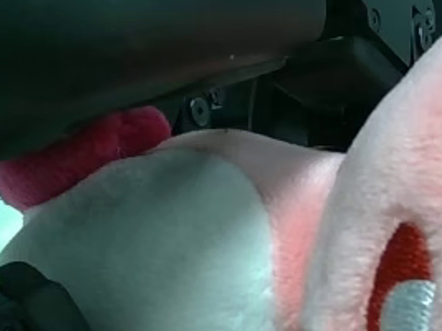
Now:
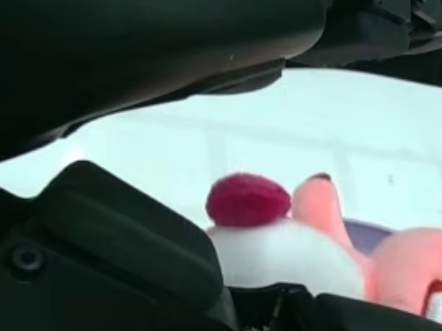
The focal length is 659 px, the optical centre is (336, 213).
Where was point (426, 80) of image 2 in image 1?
out of view
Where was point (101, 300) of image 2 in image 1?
on the gripper
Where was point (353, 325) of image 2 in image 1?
on the gripper
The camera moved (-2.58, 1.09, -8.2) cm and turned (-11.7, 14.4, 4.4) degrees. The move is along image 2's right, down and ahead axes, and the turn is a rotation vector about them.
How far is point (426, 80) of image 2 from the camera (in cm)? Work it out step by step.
In image 1: out of view, so can't triangulate
Depth ~ 90.7 cm
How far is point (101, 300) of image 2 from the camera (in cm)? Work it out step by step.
In image 1: it moves with the camera, so can't triangulate
Depth ~ 9.0 cm
